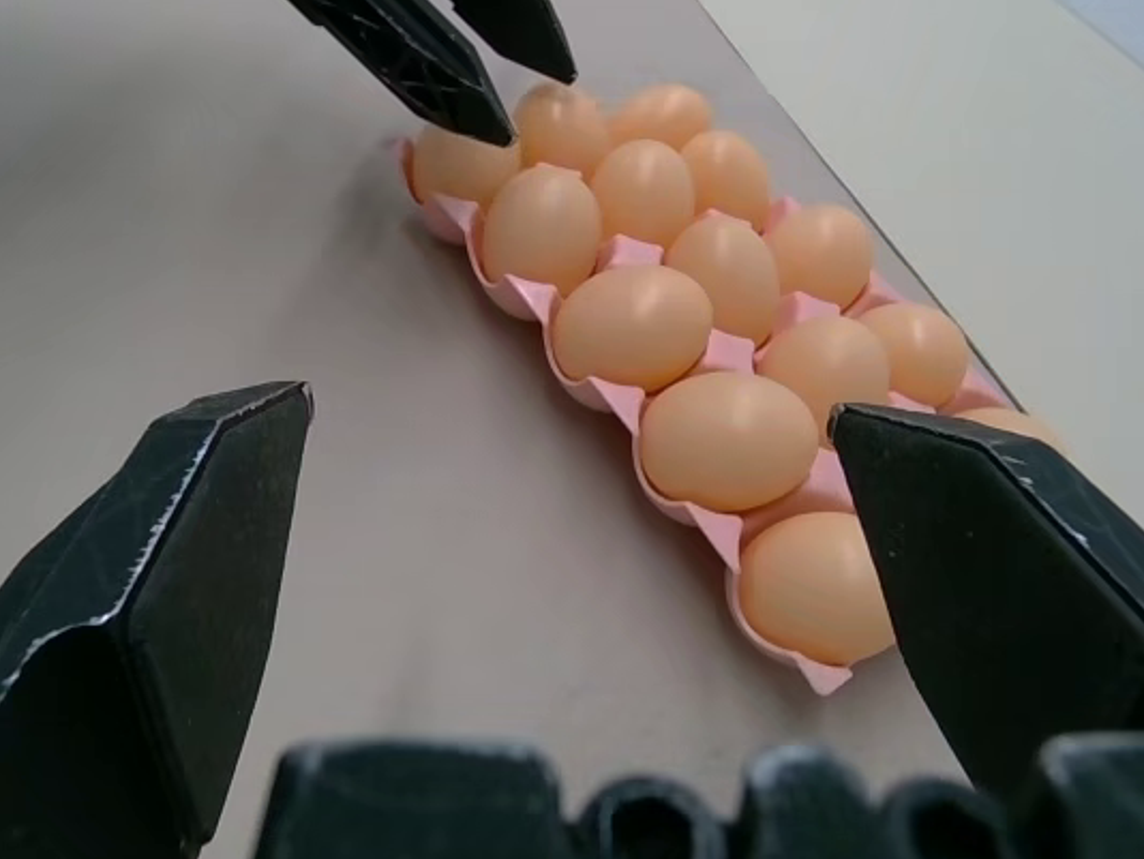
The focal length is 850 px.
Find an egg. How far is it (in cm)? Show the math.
Location: (729, 438)
Edges: (728, 373), (728, 510)
Size in the image = 510 − 373 = 137 px
Actual size ≈ 3.9 cm
Depth = focal length × actual size ÷ size in the image = 850 × 3.9 ÷ 137 = 24.2 cm
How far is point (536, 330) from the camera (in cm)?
30.4
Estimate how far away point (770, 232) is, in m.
0.334
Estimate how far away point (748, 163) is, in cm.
33.9
